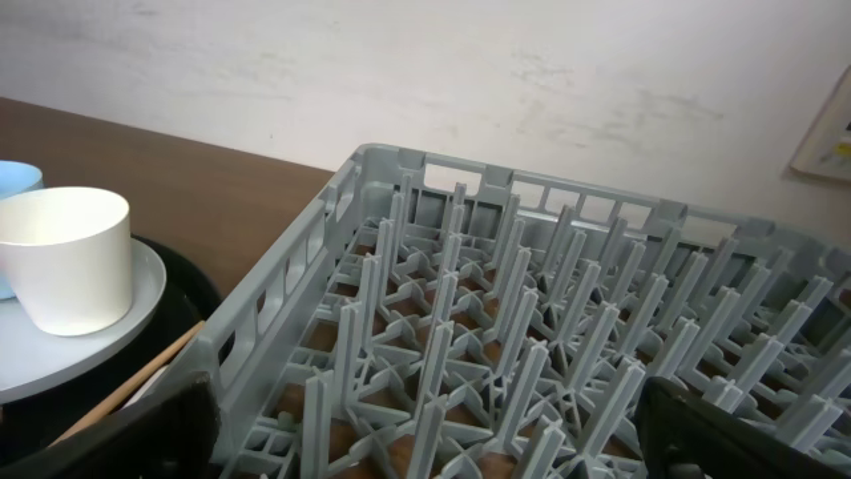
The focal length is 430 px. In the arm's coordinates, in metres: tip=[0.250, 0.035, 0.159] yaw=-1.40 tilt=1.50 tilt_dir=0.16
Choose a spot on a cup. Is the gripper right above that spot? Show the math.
Cup: at (67, 260)
Spot straight below the gripper: below the picture
Offset right in the picture ≈ -0.201 m
Offset up in the picture ≈ 0.148 m
Picture right, in the arm's axes = (cos(yaw), sin(yaw)) = (cos(-1.40), sin(-1.40)) = (0.170, -0.985)
Picture up, in the arm's axes = (-sin(yaw), cos(yaw)) = (0.985, 0.170)
Move = offset right · picture right + offset up · picture up = -0.201 · (0.170, -0.985) + 0.148 · (0.985, 0.170) = (0.112, 0.223) m
Target = tip + move = (0.250, 0.035) + (0.112, 0.223) = (0.362, 0.258) m
Length of the move = √(0.112² + 0.223²) = 0.250 m
Lined up (within 0.02 m)? 0.250 ≥ 0.02, so no
